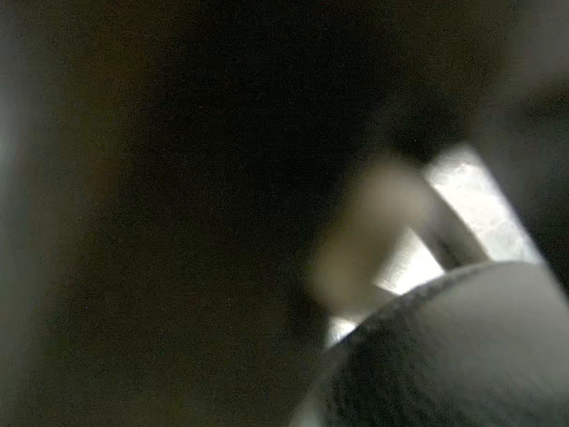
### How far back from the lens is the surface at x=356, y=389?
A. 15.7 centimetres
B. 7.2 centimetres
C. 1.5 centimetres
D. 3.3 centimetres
B. 7.2 centimetres

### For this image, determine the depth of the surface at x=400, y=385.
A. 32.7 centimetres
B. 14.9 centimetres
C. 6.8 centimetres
C. 6.8 centimetres

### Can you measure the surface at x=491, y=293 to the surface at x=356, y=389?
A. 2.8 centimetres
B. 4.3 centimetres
B. 4.3 centimetres

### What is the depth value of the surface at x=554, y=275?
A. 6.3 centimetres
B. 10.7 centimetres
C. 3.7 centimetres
A. 6.3 centimetres

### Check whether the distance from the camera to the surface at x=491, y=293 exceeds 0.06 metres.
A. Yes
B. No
A. Yes

